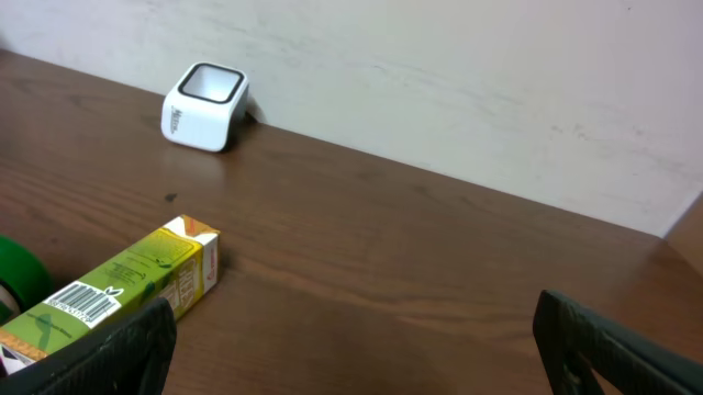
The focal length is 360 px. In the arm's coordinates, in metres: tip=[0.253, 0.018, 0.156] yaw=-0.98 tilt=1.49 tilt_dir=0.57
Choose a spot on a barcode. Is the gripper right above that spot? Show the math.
Barcode: at (81, 301)
Spot straight below the gripper: below the image
Error right in the image ≈ -0.128 m
Error up in the image ≈ 0.074 m
Image right, in the arm's axes = (cos(yaw), sin(yaw)) = (cos(-0.98), sin(-0.98)) = (0.557, -0.830)
Image up, in the arm's axes = (-sin(yaw), cos(yaw)) = (0.830, 0.557)
Move = error right × image right + error up × image up = -0.128 × (0.557, -0.830) + 0.074 × (0.830, 0.557) = (-0.010, 0.147) m
New position = tip + move = (0.253, 0.018) + (-0.010, 0.147) = (0.243, 0.165) m
Distance to move = √((-0.010)² + 0.147²) = 0.147 m
Lined up (within 0.02 m)? 0.147 ≥ 0.02, so no
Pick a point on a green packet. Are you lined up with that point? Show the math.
Green packet: at (165, 268)
Spot straight below the gripper: below the image
Error right in the image ≈ -0.099 m
Error up in the image ≈ 0.111 m
Image right, in the arm's axes = (cos(yaw), sin(yaw)) = (cos(-0.98), sin(-0.98)) = (0.557, -0.830)
Image up, in the arm's axes = (-sin(yaw), cos(yaw)) = (0.830, 0.557)
Move = error right × image right + error up × image up = -0.099 × (0.557, -0.830) + 0.111 × (0.830, 0.557) = (0.037, 0.144) m
New position = tip + move = (0.253, 0.018) + (0.037, 0.144) = (0.290, 0.162) m
Distance to move = √(0.037² + 0.144²) = 0.149 m
Lined up (within 0.02 m)? 0.149 ≥ 0.02, so no
